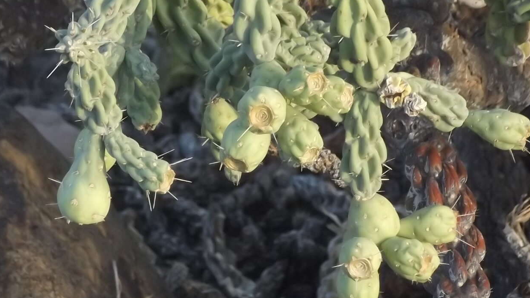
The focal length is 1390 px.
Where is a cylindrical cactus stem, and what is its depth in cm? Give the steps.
Pixel: (363, 147)
Endpoints: (362, 199), (365, 91)
Size in the image = sqrt((365 - 362)^2 + (199 - 91)^2) = 108 px
True size ≈ 5.7 cm
Depth = focal length * true size / size in the image = 1390 * 5.7 / 108 = 73.4 cm
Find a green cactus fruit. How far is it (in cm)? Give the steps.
Pixel: (86, 183)
Endpoints: (81, 224), (90, 131)
Size in the image = sqrt((90 - 81)^2 + (224 - 131)^2) = 93 px
True size ≈ 4.8 cm
Depth = focal length * true size / size in the image = 1390 * 4.8 / 93 = 71.7 cm
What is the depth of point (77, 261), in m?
0.986
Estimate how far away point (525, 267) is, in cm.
96.1
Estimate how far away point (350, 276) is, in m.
0.707
